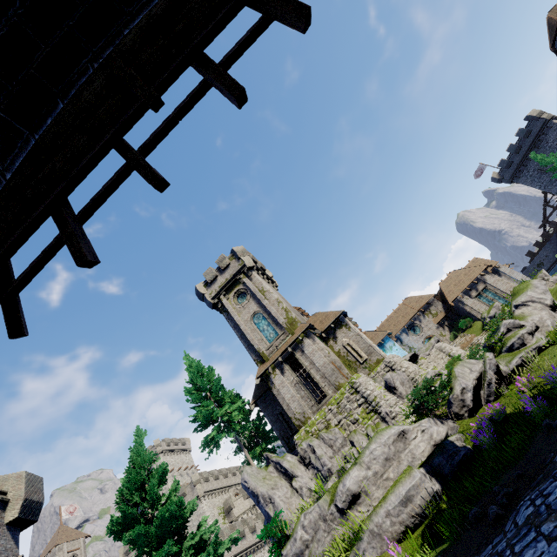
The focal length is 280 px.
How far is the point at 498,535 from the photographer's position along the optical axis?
15.3 ft

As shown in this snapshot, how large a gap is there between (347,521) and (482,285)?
37496 mm

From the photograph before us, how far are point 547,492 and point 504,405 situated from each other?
8.15 meters

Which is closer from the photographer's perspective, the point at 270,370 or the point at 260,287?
the point at 270,370

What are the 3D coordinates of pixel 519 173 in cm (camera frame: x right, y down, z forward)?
(4301, -1875, 4978)

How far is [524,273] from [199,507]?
243ft

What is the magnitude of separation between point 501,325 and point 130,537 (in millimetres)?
19690

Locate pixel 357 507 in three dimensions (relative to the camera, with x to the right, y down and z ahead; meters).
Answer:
(2.60, 7.56, 9.18)

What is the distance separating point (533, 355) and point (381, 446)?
7.73m

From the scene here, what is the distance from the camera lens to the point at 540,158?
33.2 metres

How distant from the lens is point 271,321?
27359 millimetres

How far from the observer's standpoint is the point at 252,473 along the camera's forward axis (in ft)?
66.3

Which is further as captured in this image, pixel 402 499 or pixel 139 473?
pixel 139 473

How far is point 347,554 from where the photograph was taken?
8141mm

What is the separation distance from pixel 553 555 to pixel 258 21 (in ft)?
22.4

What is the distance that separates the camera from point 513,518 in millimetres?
4402

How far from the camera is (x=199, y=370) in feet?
89.1

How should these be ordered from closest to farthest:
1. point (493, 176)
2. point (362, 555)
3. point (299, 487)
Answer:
point (362, 555), point (299, 487), point (493, 176)

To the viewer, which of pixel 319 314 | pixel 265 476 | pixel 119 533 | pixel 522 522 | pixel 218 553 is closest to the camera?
pixel 522 522

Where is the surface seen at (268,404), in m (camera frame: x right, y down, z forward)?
(-0.97, 12.25, 27.12)

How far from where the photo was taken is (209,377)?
27.1 metres

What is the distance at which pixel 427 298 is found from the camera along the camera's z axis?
41.1 m

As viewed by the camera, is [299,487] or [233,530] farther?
[233,530]
